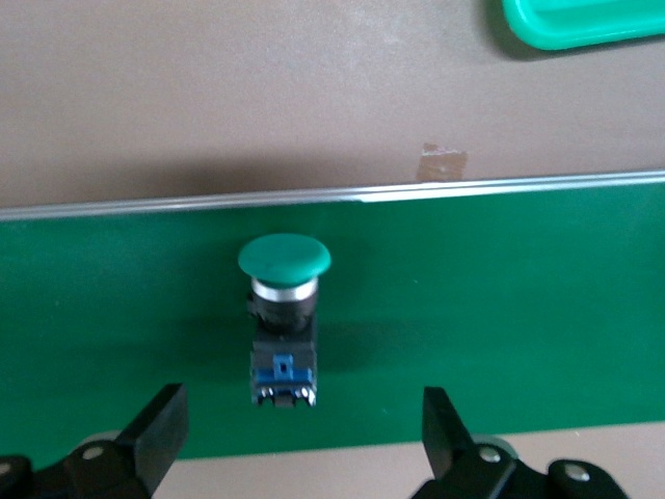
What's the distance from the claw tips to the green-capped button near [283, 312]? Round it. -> 4cm
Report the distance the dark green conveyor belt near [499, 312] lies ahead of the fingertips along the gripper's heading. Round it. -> 5cm
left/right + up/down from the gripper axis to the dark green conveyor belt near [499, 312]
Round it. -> Right by 10cm and up by 2cm
